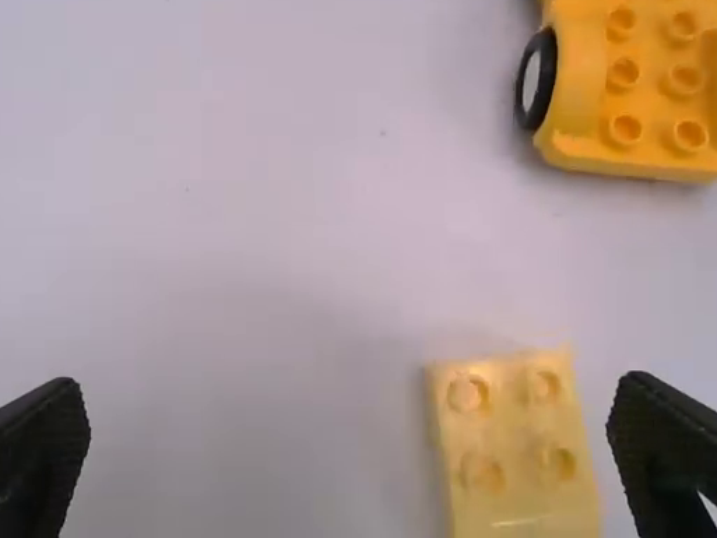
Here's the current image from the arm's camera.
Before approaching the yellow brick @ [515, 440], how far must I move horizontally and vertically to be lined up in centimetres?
right by 3.6 cm; down by 2.5 cm

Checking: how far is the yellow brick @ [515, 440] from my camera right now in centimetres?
11.9 cm

